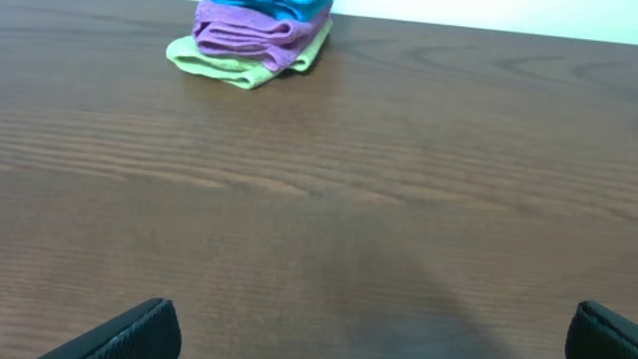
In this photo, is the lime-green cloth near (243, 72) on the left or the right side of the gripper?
left

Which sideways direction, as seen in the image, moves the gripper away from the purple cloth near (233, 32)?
right

